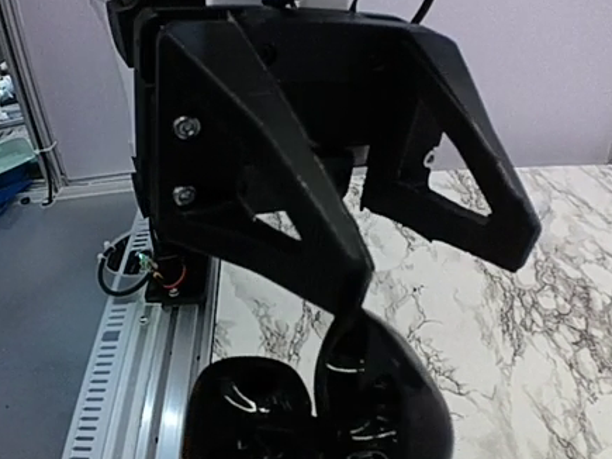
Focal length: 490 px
<question>So which is further, pixel [556, 92] or pixel [576, 416]?</question>
<answer>pixel [556, 92]</answer>
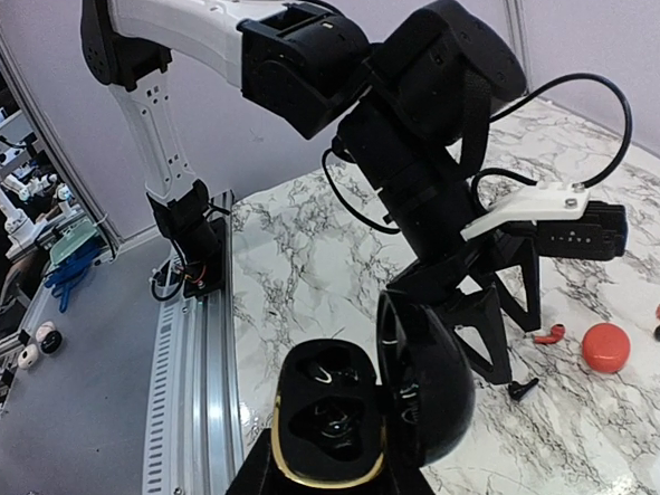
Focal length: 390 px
<question>So which is further, pixel [260, 239] or pixel [510, 475]?</question>
<answer>pixel [260, 239]</answer>
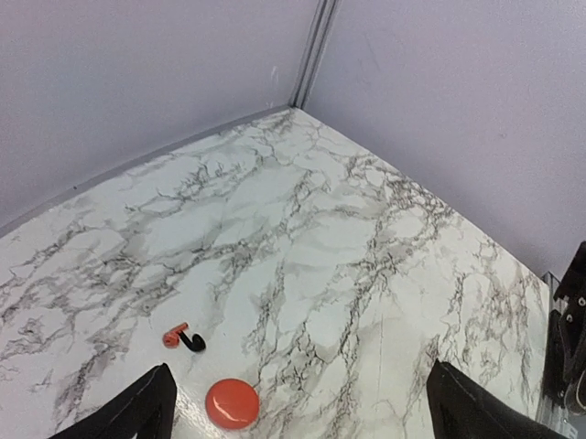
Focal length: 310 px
<question>So which is further, pixel [76, 406] or pixel [206, 193]?</question>
<answer>pixel [206, 193]</answer>
